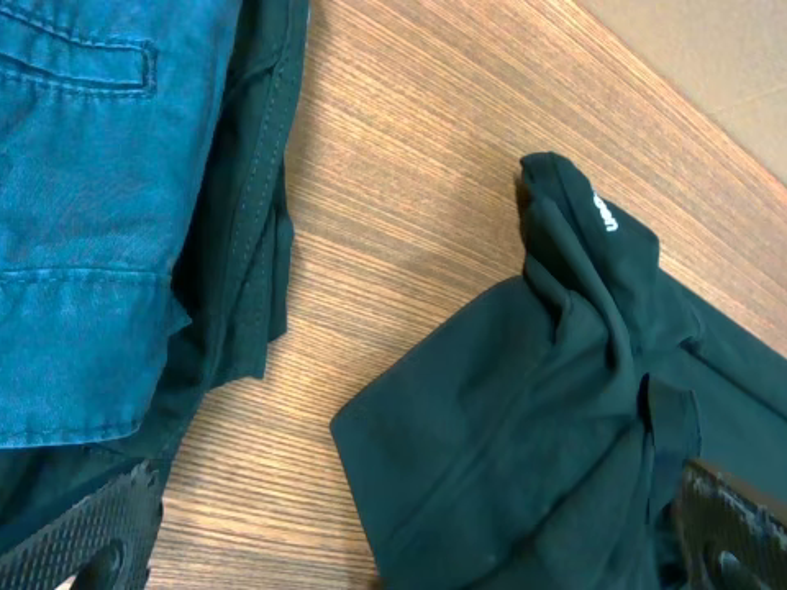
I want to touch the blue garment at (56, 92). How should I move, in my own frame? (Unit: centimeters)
The three-part move needed to put the fingertips on the blue garment at (56, 92) is 9.3 centimetres left, 6.0 centimetres up and 7.4 centimetres forward.

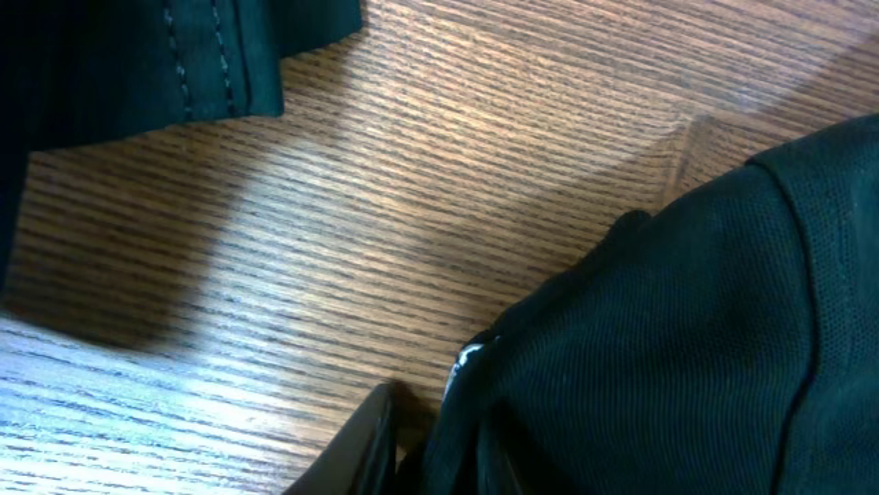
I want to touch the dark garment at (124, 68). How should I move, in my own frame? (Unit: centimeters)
The three-part move needed to put the fingertips on the dark garment at (124, 68) is 4.4 centimetres left, 6.8 centimetres up and 0.4 centimetres back.

